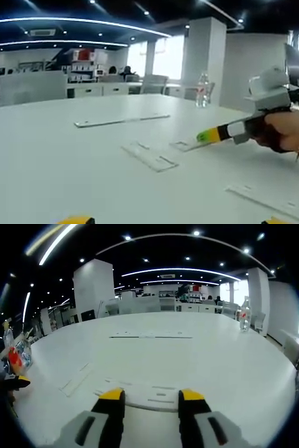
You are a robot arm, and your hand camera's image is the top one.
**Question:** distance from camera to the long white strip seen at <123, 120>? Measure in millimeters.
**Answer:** 506 mm

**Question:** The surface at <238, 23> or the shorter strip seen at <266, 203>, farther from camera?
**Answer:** The surface at <238, 23>

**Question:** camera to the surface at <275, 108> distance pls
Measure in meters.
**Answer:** 0.261 m

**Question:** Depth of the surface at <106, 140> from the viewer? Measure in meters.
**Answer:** 0.352 m

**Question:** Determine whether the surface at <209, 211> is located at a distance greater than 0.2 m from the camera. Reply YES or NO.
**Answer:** NO

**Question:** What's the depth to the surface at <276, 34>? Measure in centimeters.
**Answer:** 367.6 cm

